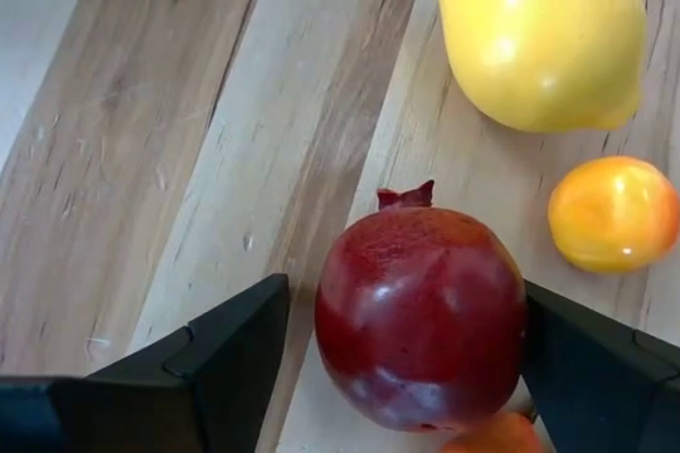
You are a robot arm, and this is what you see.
Q1. What is the separation between the fingertips and the red fruit at [421, 301] in cm?
A1. 3.6 cm

